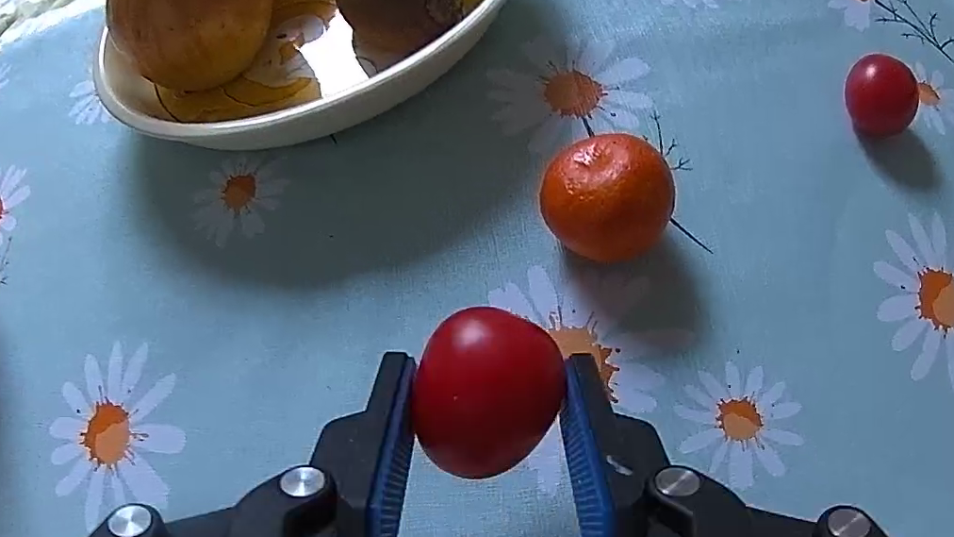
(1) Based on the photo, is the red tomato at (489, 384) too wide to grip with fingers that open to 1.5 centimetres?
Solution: yes
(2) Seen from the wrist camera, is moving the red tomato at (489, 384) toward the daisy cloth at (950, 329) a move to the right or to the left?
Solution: right
